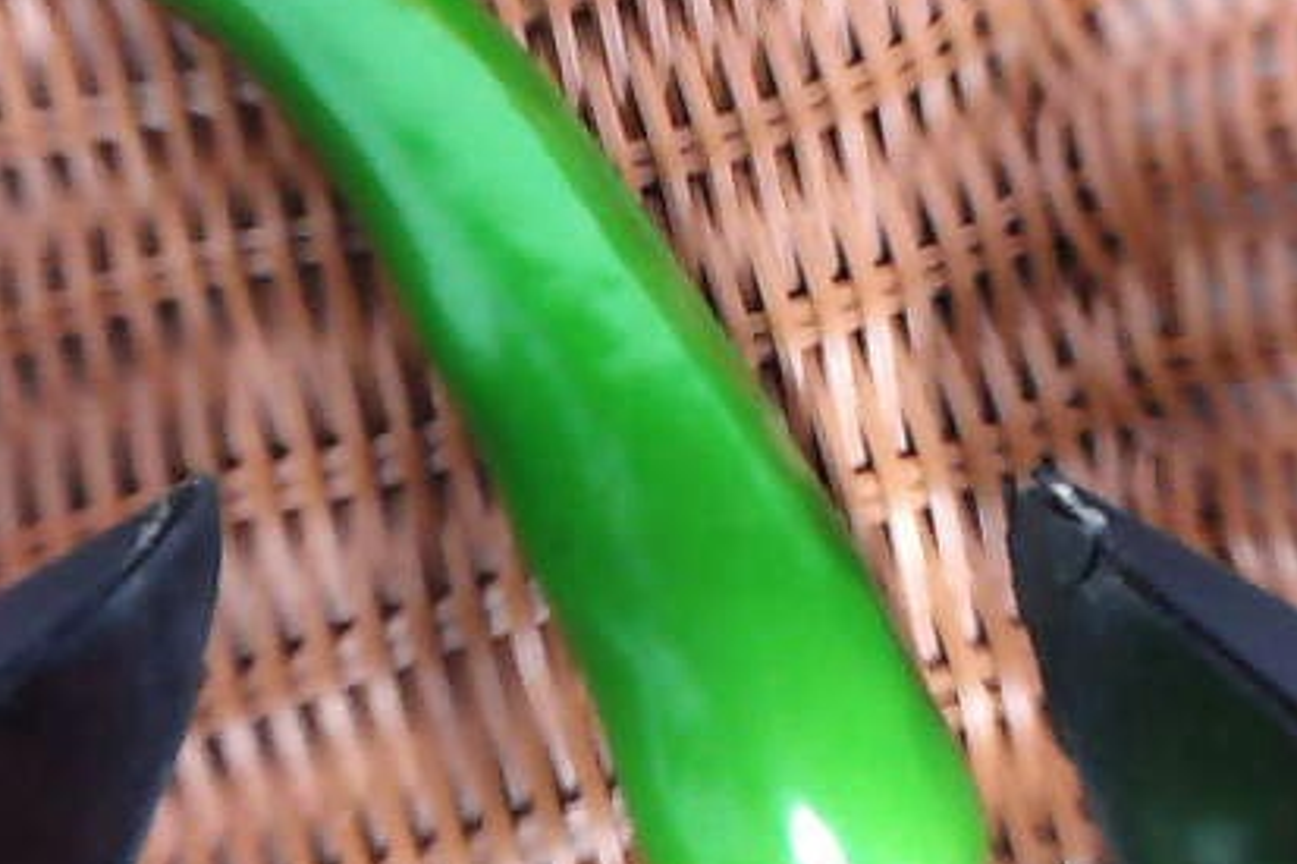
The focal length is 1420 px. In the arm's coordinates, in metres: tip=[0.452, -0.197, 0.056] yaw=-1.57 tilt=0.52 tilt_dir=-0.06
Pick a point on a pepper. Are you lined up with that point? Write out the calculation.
Pepper: at (504, 281)
Going straight down, the gripper lands at: (622, 522)
Error right in the picture: about -0.011 m
Error up in the picture: about 0.022 m
Picture right, in the arm's axes = (cos(yaw), sin(yaw)) = (cos(-1.57), sin(-1.57)) = (0.001, -1.000)
Picture up, in the arm's axes = (-sin(yaw), cos(yaw)) = (1.000, 0.001)
Move = error right * picture right + error up * picture up = -0.011 * (0.001, -1.000) + 0.022 * (1.000, 0.001) = (0.022, 0.011) m
Goal = tip + move = (0.452, -0.197) + (0.022, 0.011) = (0.474, -0.186) m
Length of the move = sqrt(0.022^2 + 0.011^2) = 0.025 m
Lined up (within 0.02 m)? 0.025 >= 0.02, so no
